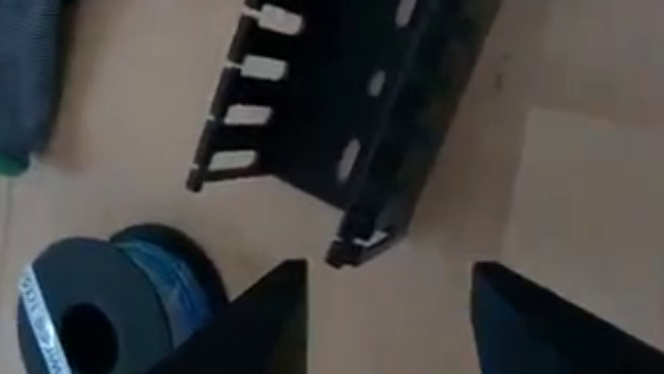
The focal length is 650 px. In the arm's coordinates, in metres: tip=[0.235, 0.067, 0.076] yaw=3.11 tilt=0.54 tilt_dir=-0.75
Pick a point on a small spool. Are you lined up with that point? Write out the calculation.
Small spool: at (120, 295)
Where the gripper would land: (494, 238)
Offset right in the picture ≈ -0.110 m
Offset up in the picture ≈ -0.019 m
Picture right, in the arm's axes = (cos(yaw), sin(yaw)) = (cos(3.11), sin(3.11)) = (-1.000, 0.032)
Picture up, in the arm's axes = (-sin(yaw), cos(yaw)) = (-0.032, -1.000)
Move = offset right × picture right + offset up × picture up = -0.110 × (-1.000, 0.032) + (-0.019) × (-0.032, -1.000) = (0.111, 0.015) m
New position = tip + move = (0.235, 0.067) + (0.111, 0.015) = (0.346, 0.082) m
Length of the move = √(0.111² + 0.015²) = 0.112 m
Lined up (within 0.02 m)? 0.112 ≥ 0.02, so no
